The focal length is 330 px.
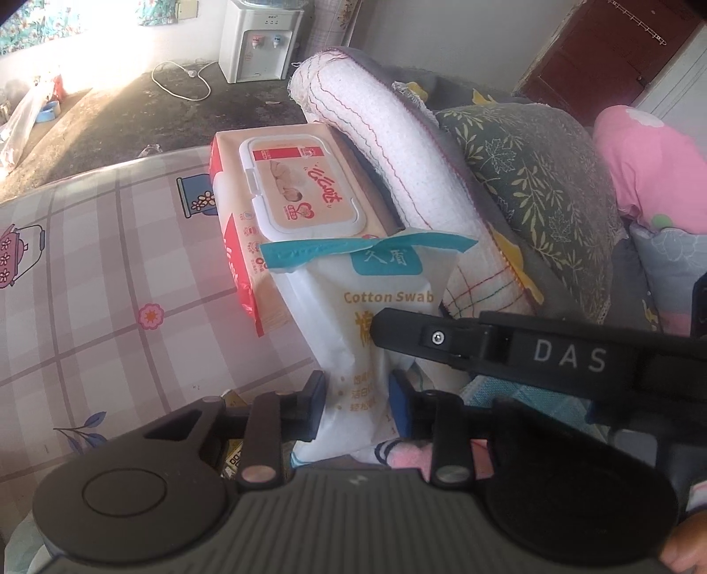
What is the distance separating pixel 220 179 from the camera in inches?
8.83

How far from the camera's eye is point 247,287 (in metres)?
0.20

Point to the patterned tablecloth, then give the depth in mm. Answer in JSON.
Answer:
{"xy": [110, 274], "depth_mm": 215}

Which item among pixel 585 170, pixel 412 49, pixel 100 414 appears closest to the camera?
pixel 100 414

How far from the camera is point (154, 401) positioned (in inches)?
7.54

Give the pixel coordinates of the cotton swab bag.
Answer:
(376, 309)

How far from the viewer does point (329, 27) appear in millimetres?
1076

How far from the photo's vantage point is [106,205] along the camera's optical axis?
0.766 ft

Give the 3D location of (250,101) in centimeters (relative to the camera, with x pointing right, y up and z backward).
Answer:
(-41.6, 78.9, -107.5)

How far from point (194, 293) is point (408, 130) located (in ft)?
0.71

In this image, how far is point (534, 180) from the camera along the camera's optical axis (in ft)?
0.90

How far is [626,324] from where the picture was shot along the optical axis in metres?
0.37

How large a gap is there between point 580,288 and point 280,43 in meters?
1.39

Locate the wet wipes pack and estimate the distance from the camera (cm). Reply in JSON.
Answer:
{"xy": [287, 194], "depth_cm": 22.6}

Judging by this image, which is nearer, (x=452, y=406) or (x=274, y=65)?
(x=452, y=406)

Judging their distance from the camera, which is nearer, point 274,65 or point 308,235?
point 308,235

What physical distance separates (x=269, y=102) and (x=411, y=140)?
1.15 m

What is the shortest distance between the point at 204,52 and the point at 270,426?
1674mm

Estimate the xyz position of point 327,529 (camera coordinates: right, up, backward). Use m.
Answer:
(-0.005, -0.039, -0.047)

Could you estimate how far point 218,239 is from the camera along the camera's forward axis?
25.7cm
